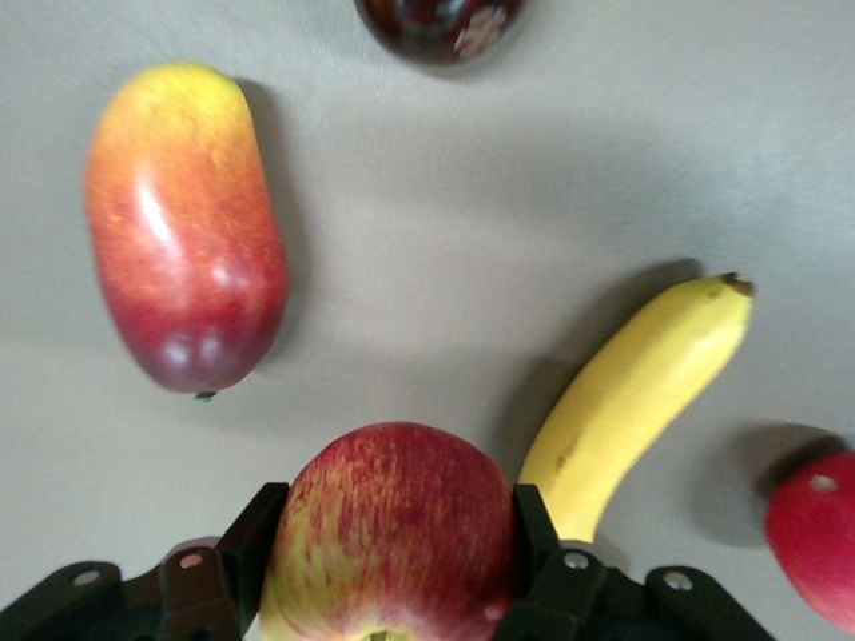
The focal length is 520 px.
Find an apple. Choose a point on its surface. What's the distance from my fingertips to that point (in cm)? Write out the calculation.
Where the fingertips would meet: at (399, 521), depth ≈ 16.4 cm
Apple: at (393, 534), depth ≈ 11.9 cm
Ahead = object depth - fingertip depth = 11.9 - 16.4 = -4.5 cm
Right of the fingertips ≈ 0.2 cm
Down from the fingertips ≈ -1.4 cm
Straight-line distance = √(ahead² + right² + down²) = √((-4.5)² + 0.2² + (-1.4)²) = 4.7 cm
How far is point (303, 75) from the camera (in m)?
0.200
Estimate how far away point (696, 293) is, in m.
0.208
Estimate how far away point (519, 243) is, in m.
0.225
